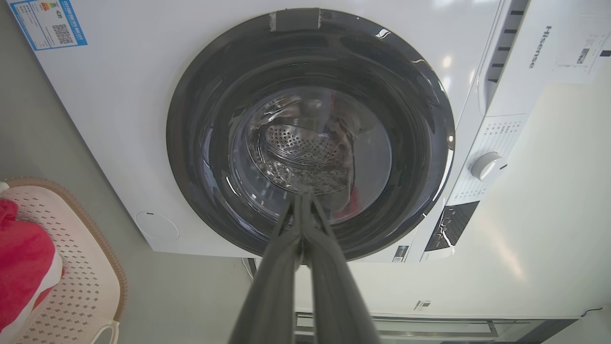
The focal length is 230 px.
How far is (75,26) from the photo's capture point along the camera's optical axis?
0.31 m

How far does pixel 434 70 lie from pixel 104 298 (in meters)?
0.62

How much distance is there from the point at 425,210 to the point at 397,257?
20.4cm

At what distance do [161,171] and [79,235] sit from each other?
0.532ft

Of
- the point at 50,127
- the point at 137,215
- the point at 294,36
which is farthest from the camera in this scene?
the point at 137,215

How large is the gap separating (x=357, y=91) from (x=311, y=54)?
86 mm

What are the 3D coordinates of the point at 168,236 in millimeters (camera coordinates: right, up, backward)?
(-348, -181, -585)

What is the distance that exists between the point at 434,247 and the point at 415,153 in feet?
1.05

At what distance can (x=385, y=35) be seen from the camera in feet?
0.89

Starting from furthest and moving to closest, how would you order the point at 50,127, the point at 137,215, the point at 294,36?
1. the point at 137,215
2. the point at 50,127
3. the point at 294,36

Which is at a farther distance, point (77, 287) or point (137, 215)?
point (137, 215)

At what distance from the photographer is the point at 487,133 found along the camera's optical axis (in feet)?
1.23

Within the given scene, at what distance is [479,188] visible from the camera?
45.4 cm

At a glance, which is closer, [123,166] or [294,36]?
[294,36]

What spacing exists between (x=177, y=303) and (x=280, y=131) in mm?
739

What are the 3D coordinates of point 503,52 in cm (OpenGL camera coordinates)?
(26.8, 15.3, -29.6)

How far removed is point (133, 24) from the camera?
11.95 inches

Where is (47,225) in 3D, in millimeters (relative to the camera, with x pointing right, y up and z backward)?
(-366, -84, -310)

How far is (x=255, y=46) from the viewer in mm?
285

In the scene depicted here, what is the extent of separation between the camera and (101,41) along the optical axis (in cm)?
31.9

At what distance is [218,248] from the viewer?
0.60 metres

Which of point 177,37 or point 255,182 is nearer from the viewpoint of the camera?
point 177,37

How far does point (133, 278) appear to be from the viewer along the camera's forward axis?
588 millimetres
